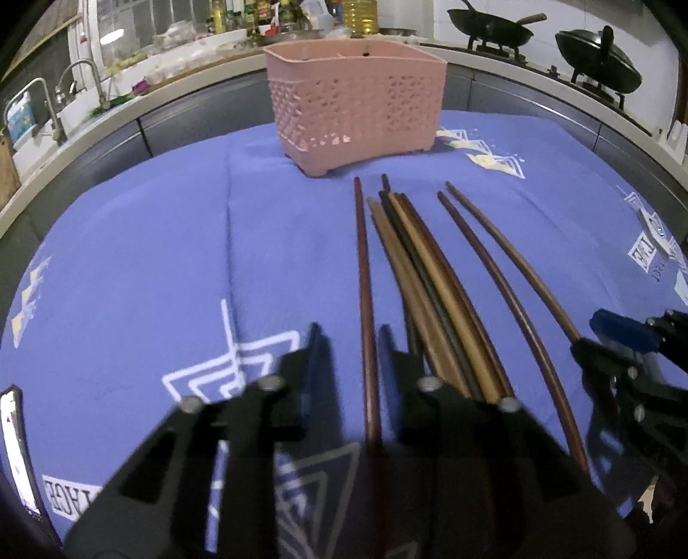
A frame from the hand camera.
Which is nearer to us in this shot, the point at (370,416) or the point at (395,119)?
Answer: the point at (370,416)
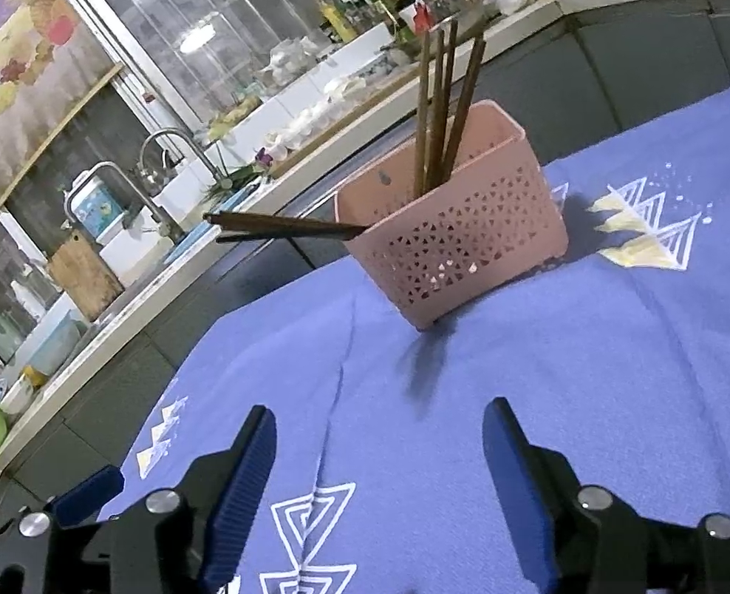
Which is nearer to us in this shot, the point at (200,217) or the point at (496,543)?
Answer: the point at (496,543)
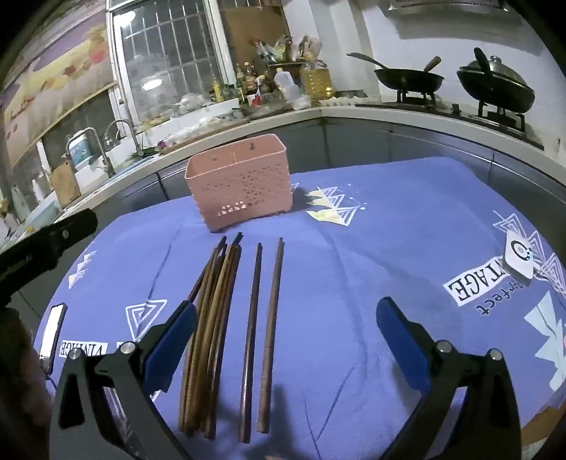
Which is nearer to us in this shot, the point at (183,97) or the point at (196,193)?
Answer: the point at (196,193)
